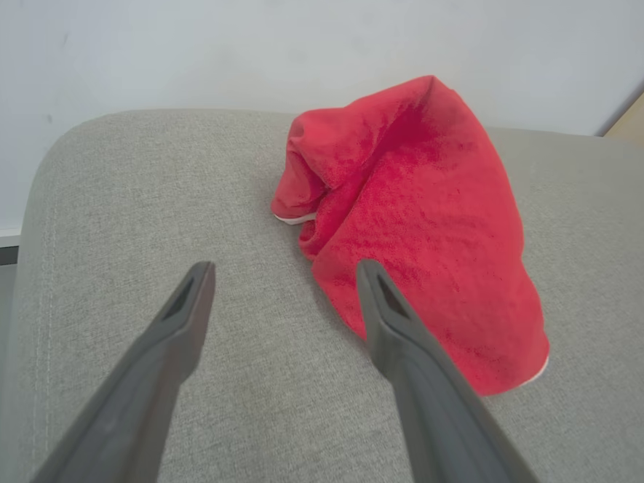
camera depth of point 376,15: 19.3 in
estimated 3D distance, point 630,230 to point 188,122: 17.0 in
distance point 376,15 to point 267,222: 16.1 in
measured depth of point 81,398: 5.5 in
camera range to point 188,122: 10.7 in
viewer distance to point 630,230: 14.5 in
